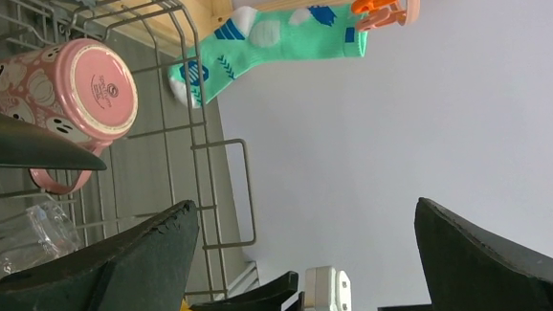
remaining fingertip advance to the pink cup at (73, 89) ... 14.0 cm.
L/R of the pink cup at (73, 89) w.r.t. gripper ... Left.
